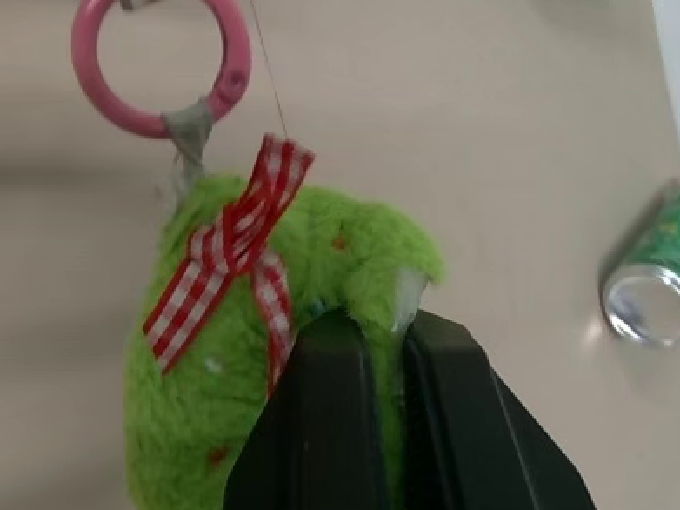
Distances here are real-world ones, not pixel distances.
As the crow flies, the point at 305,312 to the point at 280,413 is 24 mm.
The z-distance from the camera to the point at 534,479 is 67 mm.
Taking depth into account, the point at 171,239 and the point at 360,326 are 35 mm apart.
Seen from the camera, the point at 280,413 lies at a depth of 73 mm.
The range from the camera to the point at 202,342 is 98 mm.
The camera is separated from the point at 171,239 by 105 mm.
